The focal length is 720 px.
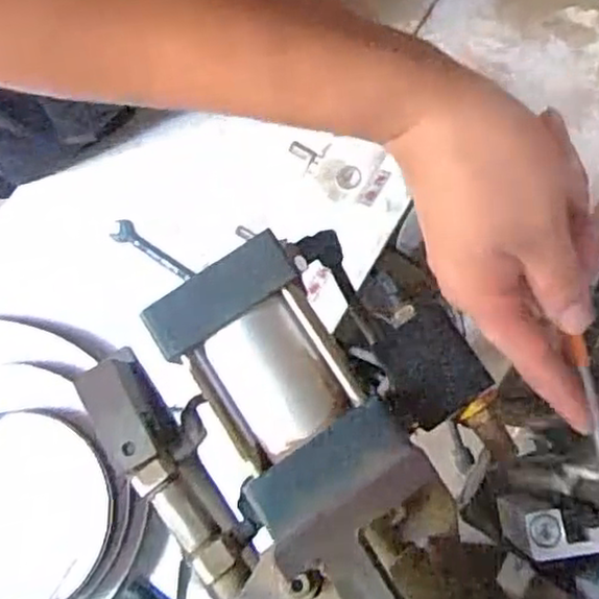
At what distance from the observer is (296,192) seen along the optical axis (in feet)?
2.342

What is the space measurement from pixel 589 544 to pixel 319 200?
428 mm

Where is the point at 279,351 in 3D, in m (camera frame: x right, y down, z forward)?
(-0.009, 0.023, 0.354)

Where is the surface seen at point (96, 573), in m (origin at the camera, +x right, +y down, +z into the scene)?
(-0.193, 0.257, 0.747)

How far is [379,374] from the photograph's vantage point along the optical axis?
351mm

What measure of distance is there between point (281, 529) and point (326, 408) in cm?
5.5

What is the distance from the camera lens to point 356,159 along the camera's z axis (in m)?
0.696

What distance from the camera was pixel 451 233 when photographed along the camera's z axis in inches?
12.02

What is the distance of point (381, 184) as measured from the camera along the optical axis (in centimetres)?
68.3

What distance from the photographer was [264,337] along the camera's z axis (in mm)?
355

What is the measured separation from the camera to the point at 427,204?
1.019ft

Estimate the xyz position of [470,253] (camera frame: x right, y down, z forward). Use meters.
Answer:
(0.072, -0.020, 0.300)

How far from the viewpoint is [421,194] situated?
12.31 inches

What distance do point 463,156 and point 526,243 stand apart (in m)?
0.044

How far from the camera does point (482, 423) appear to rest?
36.3 centimetres
